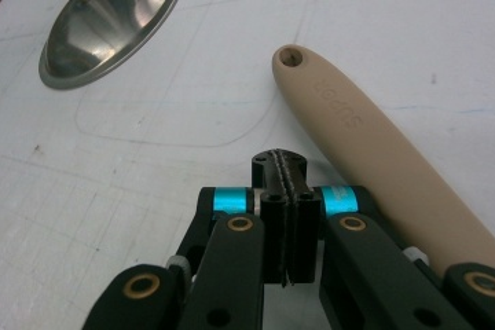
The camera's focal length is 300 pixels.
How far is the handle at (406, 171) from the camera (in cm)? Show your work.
Physical span ≈ 1.6 cm
Edges: (377, 199), (423, 156)
Span in pixels = sqrt((423 - 377)^2 + (199 - 156)^2) = 63 px
Depth = focal length * physical span / span in pixels = 300 * 1.6 / 63 = 7.6 cm
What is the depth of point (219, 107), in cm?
14.4
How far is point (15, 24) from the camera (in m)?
0.337
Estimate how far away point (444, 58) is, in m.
0.107
